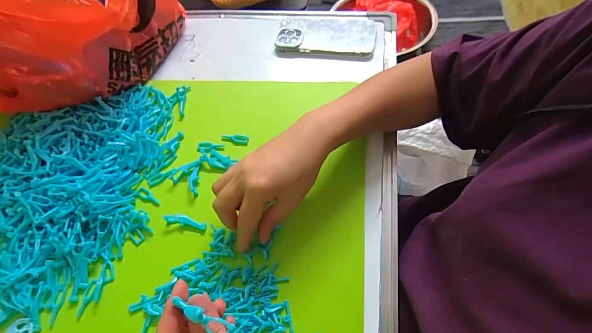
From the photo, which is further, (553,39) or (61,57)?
(61,57)

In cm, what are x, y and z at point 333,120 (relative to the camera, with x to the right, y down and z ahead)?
(4.1, -4.9, 33.4)

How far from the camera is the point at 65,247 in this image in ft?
1.16

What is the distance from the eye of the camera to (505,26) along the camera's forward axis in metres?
1.14

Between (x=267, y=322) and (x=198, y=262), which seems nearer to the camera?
(x=267, y=322)

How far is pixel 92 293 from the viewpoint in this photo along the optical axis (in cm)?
34.0

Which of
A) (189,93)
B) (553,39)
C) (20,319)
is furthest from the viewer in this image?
(189,93)

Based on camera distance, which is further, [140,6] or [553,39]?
[140,6]

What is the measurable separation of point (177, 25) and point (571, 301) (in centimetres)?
59.1

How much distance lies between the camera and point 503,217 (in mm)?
236

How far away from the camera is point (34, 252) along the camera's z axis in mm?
354

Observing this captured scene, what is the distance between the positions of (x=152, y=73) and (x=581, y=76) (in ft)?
1.73

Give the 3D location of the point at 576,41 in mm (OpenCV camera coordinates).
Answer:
(218, -97, 242)

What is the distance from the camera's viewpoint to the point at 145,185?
404 mm

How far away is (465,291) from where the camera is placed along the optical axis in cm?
25.2

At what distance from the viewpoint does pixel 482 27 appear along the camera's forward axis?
1.15 meters

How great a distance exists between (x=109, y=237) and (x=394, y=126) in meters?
0.37

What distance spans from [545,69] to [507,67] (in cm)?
4.1

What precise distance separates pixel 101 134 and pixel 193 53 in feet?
0.68

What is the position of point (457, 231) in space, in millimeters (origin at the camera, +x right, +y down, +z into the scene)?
(140, 57, 270)

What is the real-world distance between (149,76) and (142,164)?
17.1cm

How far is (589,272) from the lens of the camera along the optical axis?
0.18m

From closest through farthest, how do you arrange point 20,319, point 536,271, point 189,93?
point 536,271
point 20,319
point 189,93
